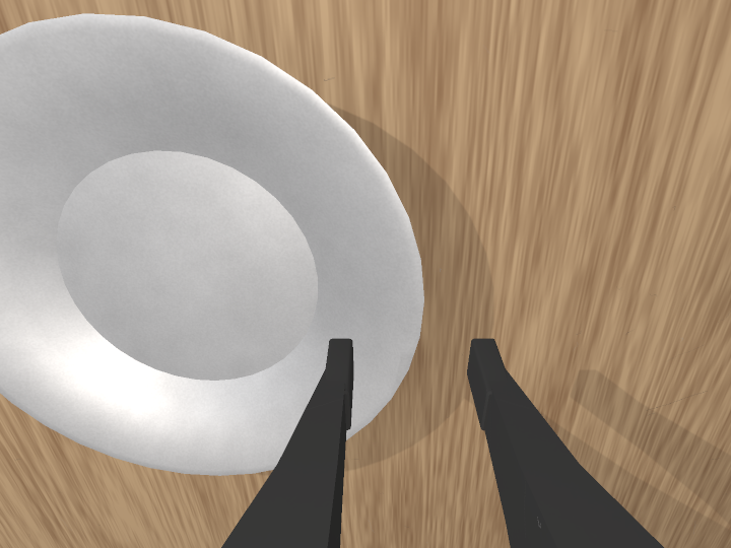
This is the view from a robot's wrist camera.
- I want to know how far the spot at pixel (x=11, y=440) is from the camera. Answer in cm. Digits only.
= 19.7
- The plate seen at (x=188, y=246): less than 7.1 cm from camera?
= No.
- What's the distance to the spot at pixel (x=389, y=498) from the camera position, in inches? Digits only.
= 8.2
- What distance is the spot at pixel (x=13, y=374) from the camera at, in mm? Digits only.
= 156
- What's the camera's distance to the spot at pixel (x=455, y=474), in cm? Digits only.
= 19.9
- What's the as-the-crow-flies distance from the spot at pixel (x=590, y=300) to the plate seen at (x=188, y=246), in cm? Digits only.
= 13.8
